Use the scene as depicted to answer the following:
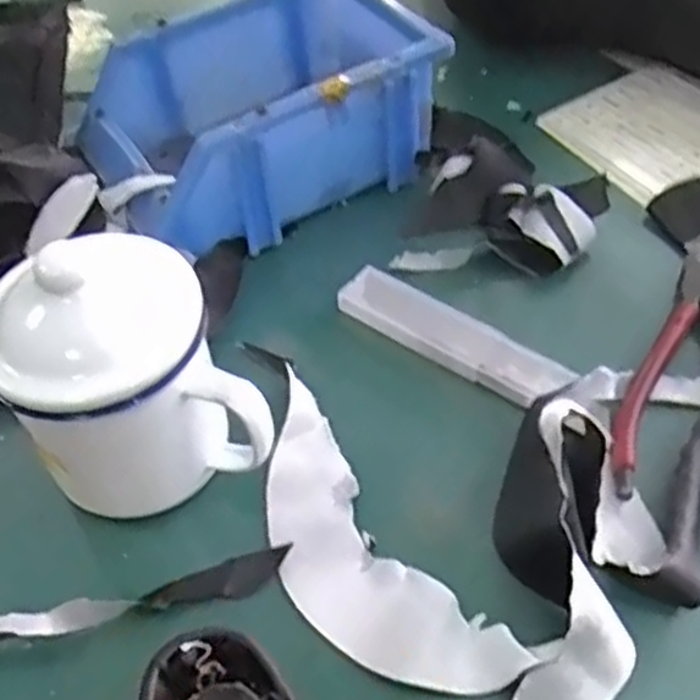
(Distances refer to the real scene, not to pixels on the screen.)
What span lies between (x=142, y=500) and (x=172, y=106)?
10.28 inches

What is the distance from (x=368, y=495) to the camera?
357 millimetres

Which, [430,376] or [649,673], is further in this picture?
[430,376]

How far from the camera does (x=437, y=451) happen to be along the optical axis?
1.234 ft

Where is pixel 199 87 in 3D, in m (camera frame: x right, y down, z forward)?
(-0.089, -0.155, 0.517)

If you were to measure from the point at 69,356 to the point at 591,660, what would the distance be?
0.21 metres

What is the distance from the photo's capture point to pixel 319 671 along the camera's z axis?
1.014 ft

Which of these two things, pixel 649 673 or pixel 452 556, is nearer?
pixel 649 673

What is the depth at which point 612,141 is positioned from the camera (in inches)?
19.89

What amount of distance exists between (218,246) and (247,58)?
0.14 meters

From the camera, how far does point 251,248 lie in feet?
1.51

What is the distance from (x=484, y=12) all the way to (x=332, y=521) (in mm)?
381

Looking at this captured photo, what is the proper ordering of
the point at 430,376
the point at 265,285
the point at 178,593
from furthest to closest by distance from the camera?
1. the point at 265,285
2. the point at 430,376
3. the point at 178,593

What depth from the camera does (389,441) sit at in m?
0.38

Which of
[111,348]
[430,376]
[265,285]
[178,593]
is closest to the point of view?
[111,348]

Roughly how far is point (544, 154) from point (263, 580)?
29.7 cm

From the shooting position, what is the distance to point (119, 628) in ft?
1.06

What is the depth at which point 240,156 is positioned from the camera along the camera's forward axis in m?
0.42

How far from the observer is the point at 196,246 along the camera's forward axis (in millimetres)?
445

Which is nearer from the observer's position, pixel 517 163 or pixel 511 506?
pixel 511 506

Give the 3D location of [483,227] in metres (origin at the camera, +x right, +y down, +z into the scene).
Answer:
(0.069, -0.063, 0.461)

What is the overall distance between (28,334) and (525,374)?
8.19 inches

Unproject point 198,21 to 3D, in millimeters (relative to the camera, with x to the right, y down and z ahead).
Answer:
(-85, -183, 490)
